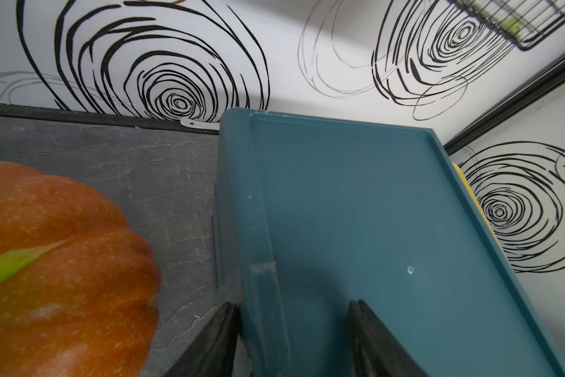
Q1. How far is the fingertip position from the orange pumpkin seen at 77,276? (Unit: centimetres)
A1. It's 14.3 centimetres.

